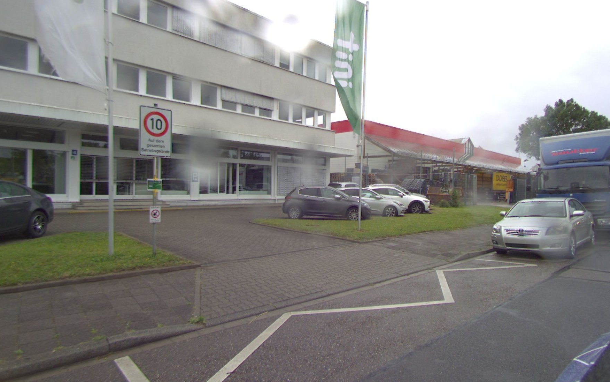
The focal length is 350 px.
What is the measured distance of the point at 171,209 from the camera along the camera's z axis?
56.9 ft

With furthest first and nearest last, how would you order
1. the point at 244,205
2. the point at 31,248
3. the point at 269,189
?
1. the point at 269,189
2. the point at 244,205
3. the point at 31,248

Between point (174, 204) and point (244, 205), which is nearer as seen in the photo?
point (174, 204)

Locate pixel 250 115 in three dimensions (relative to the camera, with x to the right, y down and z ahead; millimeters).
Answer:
(-3606, -4756, 22798)

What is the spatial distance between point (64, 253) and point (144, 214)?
28.1ft

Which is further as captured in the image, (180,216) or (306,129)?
(306,129)

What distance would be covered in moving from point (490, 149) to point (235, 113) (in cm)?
6194

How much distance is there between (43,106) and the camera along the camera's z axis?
45.4 ft

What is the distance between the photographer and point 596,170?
12383 mm

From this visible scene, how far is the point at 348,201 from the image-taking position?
47.9 feet

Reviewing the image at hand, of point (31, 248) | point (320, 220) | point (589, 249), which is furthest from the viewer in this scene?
point (320, 220)

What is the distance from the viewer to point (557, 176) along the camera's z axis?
13175mm

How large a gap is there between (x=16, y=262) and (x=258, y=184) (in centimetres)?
2064

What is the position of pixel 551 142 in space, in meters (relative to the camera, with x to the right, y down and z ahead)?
(9.34, -1.76, 13.03)

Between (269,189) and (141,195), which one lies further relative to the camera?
(269,189)

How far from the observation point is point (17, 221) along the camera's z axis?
836 cm

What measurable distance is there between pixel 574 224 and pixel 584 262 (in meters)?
1.03

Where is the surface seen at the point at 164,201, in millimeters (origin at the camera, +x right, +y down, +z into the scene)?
(-7752, 535, 19118)

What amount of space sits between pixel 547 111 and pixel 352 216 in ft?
112

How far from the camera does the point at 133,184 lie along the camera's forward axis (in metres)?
18.7

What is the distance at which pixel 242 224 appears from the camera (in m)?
12.7

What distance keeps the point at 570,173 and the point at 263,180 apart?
17.3 m

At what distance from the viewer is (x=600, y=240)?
36.8 ft
